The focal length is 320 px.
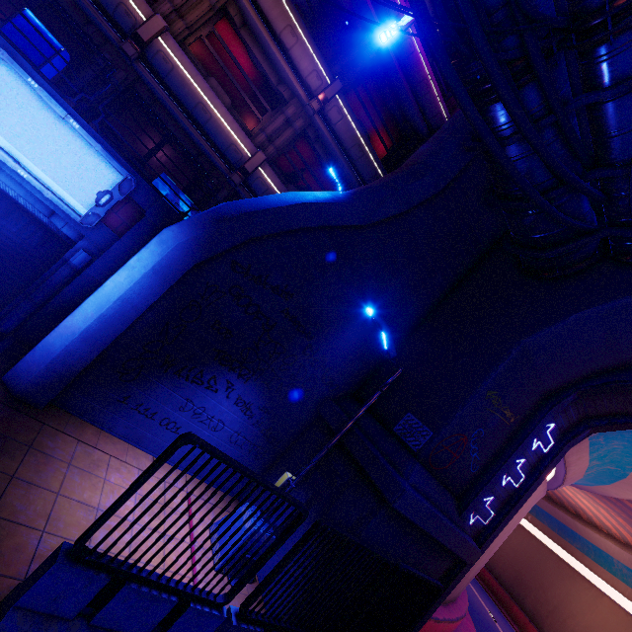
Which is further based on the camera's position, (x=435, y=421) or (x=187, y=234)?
(x=435, y=421)

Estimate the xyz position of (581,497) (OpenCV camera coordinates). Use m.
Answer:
(22.44, 15.34, 26.75)

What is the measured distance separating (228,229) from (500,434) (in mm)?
8592

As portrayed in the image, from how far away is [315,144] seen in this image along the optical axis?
1502 cm

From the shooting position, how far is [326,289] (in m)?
8.44

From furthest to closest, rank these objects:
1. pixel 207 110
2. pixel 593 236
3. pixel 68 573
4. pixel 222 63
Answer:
pixel 222 63 → pixel 207 110 → pixel 593 236 → pixel 68 573

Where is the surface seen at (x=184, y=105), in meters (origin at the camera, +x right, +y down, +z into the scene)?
(-4.96, -7.93, 11.89)

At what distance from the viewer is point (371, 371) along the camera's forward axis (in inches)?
391

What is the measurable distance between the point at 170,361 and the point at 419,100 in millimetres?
16806

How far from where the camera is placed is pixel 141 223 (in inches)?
302

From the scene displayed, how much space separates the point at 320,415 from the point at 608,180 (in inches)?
343

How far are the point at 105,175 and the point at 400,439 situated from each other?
919 centimetres

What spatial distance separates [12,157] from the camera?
637cm

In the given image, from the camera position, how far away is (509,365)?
7719 mm

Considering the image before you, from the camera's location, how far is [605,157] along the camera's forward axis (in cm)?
614

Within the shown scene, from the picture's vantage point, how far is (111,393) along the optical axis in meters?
6.98

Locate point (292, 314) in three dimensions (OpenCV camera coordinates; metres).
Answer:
(-0.61, -0.04, 8.24)

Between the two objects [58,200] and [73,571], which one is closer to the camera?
[73,571]

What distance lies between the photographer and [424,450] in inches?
289

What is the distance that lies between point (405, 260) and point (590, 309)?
4416 mm

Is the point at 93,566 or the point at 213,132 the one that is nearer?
the point at 93,566

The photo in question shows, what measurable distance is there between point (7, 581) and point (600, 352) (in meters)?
11.9

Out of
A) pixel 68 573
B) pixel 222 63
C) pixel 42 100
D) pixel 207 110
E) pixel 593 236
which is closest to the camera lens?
pixel 68 573
